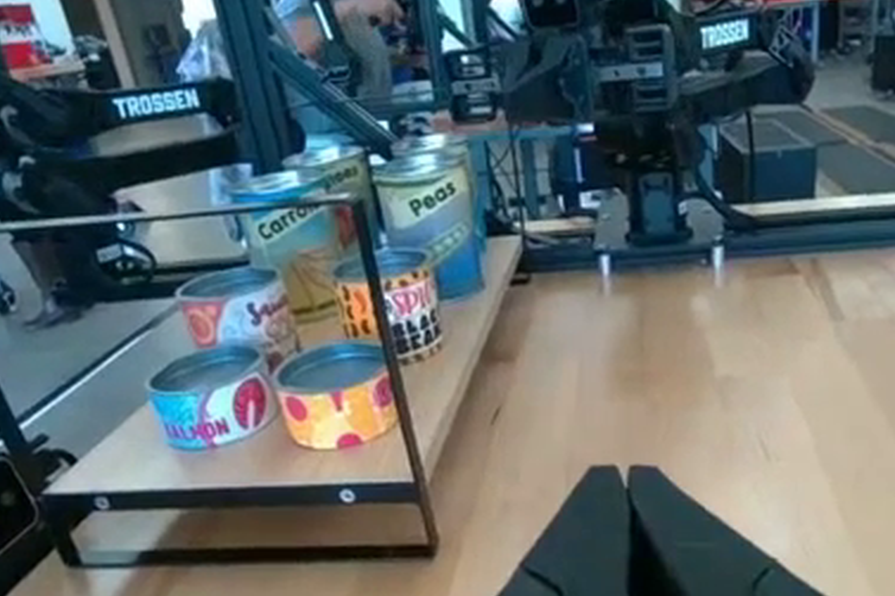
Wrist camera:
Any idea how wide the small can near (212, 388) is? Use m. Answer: ~0.058 m
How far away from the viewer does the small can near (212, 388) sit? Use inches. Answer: ~16.0 in
